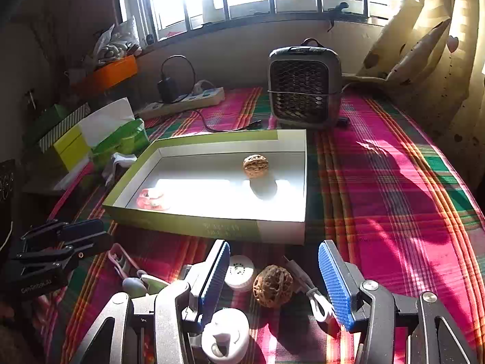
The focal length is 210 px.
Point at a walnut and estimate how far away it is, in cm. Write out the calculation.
Position in the image: (255, 166)
Edges: (243, 170), (267, 161)
Size in pixels = √((267 − 243)² + (170 − 161)²) = 26 px
Actual size ≈ 3.0 cm
Distance = focal length × actual size / size in pixels = 210 × 3.0 / 26 = 24.2 cm
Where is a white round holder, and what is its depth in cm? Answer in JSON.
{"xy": [226, 337], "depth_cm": 11.2}
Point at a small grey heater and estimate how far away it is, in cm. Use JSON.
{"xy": [305, 87], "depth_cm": 27.9}
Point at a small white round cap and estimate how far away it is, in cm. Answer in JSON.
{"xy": [241, 272], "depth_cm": 15.2}
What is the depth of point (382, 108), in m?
0.394
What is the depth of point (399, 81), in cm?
40.6
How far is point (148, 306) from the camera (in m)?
0.064
